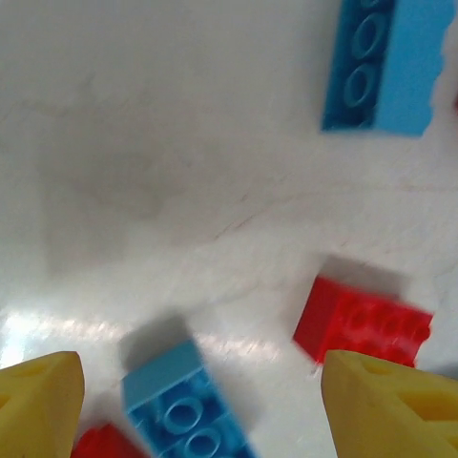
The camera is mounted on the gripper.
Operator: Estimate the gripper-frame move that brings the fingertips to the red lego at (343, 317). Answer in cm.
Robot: Shift 5.5cm right, 2.1cm down and 4.6cm forward.
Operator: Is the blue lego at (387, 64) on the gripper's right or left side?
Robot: Easy: right.
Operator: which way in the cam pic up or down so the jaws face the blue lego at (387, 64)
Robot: Go up.
